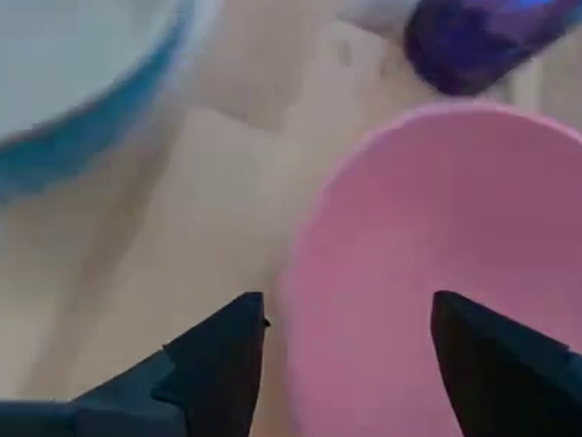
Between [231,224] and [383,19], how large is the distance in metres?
0.15

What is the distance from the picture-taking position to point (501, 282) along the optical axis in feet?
0.68

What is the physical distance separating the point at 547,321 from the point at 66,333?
194mm

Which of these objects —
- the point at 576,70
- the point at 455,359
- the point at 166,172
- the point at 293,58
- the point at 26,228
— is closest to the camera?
the point at 455,359

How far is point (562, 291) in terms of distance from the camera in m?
0.20

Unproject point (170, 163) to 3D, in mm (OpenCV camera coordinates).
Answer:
(-49, -22, 193)

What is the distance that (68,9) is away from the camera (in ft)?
0.67

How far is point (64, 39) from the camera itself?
19.8 cm

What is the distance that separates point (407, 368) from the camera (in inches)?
7.41

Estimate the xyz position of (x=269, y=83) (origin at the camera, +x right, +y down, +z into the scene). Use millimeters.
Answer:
(-10, -63, 221)

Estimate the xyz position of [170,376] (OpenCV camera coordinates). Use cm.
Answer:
(-1.7, 2.2, 6.5)

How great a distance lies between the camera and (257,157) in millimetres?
206

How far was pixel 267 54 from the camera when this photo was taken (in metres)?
0.23

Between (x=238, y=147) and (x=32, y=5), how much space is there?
0.343 ft

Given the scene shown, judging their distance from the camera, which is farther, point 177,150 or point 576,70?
point 576,70

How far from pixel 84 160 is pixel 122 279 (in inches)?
1.95

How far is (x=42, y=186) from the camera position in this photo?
0.573 ft

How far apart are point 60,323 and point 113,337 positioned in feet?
0.06

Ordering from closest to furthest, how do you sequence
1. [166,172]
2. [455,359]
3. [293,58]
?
[455,359]
[166,172]
[293,58]

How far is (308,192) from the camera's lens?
0.21 metres

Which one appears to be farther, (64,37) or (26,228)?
(64,37)

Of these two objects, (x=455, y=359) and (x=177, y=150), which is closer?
(x=455, y=359)

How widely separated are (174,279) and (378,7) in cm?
18.5
